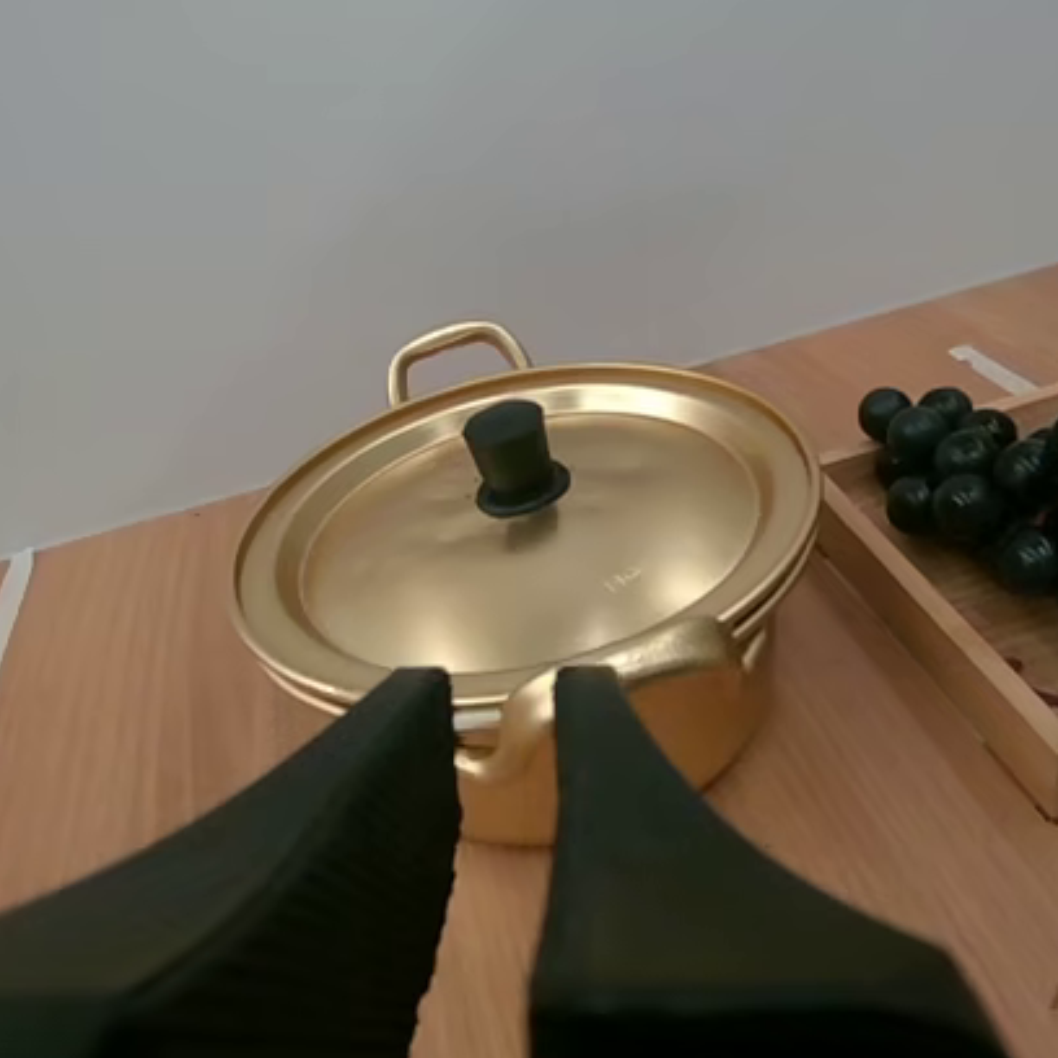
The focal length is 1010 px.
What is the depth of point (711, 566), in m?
0.261
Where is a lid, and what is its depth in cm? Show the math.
Pixel: (532, 514)
Endpoints: (233, 594), (781, 415)
Size in the image = sqrt((781 - 233)^2 + (594 - 415)^2) = 576 px
True size: about 16.9 cm
Depth = focal length * true size / size in the image = 1010 * 16.9 / 576 = 29.6 cm
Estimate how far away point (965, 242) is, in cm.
54.1
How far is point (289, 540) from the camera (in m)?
0.300
